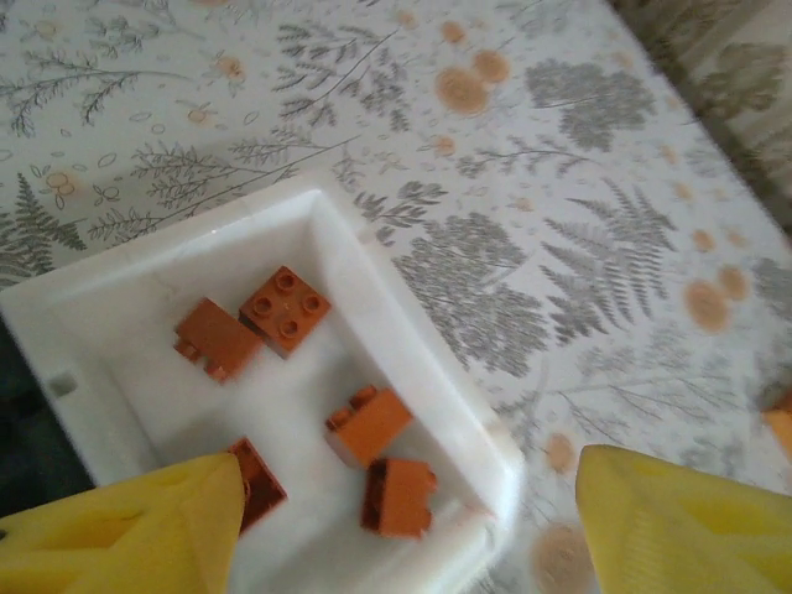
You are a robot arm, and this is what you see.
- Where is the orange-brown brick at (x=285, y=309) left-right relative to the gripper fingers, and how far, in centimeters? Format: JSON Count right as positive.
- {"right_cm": -5.7}
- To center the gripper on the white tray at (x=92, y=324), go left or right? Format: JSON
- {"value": "left"}
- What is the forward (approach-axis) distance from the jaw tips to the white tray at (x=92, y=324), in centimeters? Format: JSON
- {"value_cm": 7.8}
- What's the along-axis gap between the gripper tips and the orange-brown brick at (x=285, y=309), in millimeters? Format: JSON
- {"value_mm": 133}
